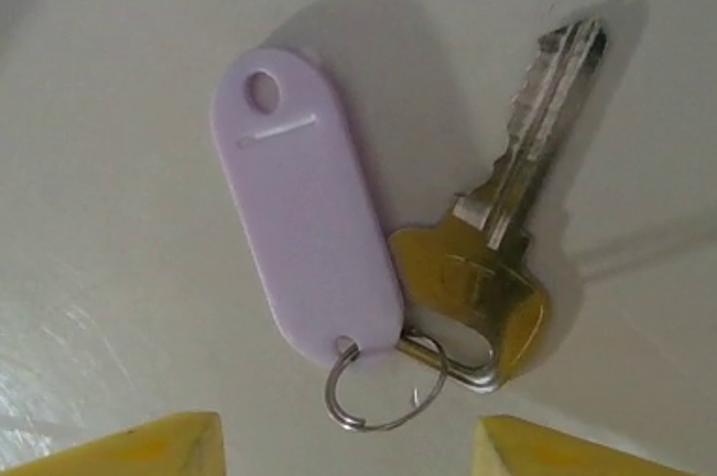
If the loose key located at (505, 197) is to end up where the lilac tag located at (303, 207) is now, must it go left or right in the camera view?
Left.
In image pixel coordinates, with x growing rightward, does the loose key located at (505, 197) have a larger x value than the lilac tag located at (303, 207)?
Yes.
